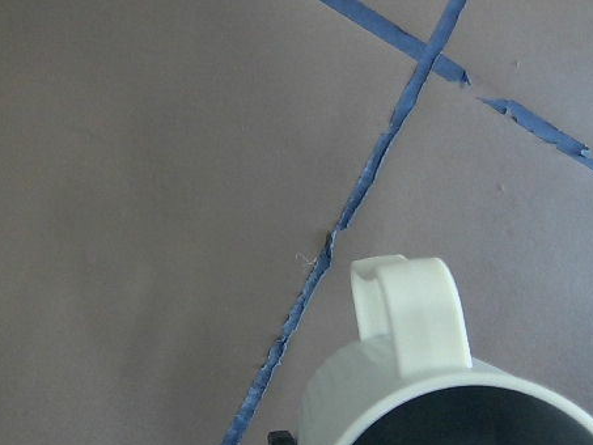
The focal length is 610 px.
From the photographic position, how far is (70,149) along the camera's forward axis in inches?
10.99

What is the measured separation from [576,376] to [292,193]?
241 mm

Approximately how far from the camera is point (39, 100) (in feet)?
0.886

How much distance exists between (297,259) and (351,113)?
8.3cm

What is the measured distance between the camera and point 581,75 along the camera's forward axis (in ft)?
1.187

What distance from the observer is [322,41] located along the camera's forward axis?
0.306m

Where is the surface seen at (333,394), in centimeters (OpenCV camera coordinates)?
(1.1, 5.5, 19.6)

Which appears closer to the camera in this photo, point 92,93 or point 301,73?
point 92,93

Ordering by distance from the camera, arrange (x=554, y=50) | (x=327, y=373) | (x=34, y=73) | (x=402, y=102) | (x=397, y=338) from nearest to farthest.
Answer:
(x=397, y=338)
(x=327, y=373)
(x=34, y=73)
(x=402, y=102)
(x=554, y=50)

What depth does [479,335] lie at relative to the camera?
1.254 feet

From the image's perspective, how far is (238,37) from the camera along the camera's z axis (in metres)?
0.292

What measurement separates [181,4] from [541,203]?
0.784 ft

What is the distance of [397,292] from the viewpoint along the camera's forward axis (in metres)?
0.168

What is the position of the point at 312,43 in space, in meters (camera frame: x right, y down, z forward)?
(0.008, -0.090, 0.305)

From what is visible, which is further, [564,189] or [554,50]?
[564,189]

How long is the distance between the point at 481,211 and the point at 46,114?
9.55 inches

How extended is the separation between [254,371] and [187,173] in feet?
0.383

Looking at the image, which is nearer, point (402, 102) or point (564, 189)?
point (402, 102)

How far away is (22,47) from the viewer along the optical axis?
0.861ft

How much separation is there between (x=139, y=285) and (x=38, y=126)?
0.300ft

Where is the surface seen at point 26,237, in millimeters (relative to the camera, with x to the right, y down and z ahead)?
(-127, 7, 282)

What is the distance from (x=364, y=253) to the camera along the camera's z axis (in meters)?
0.342

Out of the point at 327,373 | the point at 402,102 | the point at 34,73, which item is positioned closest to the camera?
the point at 327,373
